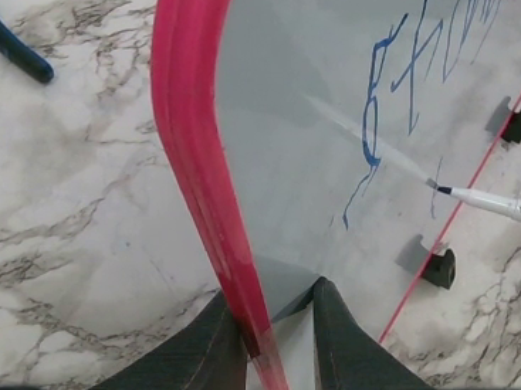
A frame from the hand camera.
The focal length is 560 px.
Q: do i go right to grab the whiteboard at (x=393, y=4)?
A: Yes
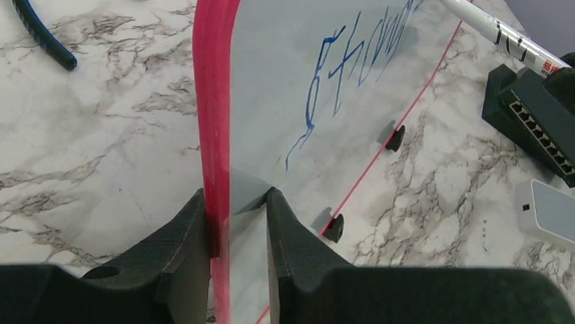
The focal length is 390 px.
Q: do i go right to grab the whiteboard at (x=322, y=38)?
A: Yes
